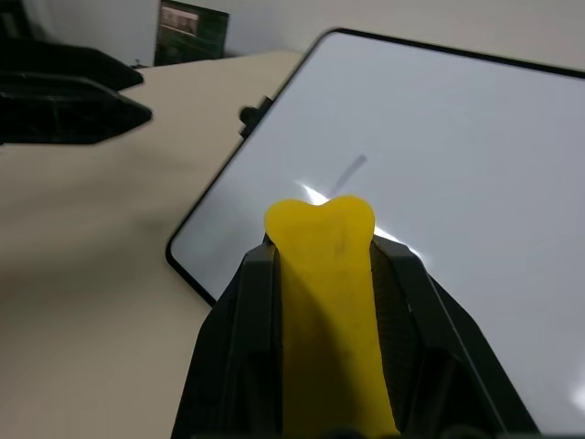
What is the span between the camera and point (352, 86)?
221mm

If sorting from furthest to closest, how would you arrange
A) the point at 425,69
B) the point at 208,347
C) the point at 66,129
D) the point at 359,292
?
1. the point at 425,69
2. the point at 66,129
3. the point at 359,292
4. the point at 208,347

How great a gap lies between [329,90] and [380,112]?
0.130ft

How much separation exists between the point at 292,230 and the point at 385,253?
0.082ft

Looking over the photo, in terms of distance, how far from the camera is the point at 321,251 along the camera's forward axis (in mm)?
95

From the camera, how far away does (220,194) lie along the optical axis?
0.23 m

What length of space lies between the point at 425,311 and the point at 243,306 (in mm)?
34

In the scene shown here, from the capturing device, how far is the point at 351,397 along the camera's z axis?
8.5cm

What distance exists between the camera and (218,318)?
0.227 ft

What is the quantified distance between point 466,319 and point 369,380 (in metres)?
0.03

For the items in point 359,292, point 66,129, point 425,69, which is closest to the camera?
point 359,292

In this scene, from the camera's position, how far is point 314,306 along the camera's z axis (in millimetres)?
91

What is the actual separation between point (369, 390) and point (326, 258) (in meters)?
0.03

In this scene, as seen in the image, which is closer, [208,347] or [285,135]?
[208,347]

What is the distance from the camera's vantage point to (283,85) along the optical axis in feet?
0.80

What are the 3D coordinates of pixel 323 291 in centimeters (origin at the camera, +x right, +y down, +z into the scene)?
(0.9, 1.8, 9.2)

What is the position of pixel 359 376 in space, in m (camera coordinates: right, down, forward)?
(0.017, 0.037, 0.085)

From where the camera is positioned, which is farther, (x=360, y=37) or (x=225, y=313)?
(x=360, y=37)

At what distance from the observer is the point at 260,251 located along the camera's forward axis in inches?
3.65

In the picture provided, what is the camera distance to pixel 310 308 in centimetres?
9.1

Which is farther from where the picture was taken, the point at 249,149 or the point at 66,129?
the point at 249,149

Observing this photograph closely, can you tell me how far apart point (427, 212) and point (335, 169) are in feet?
0.18

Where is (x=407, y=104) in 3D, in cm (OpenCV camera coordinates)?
(6.7, -6.4, 20.1)
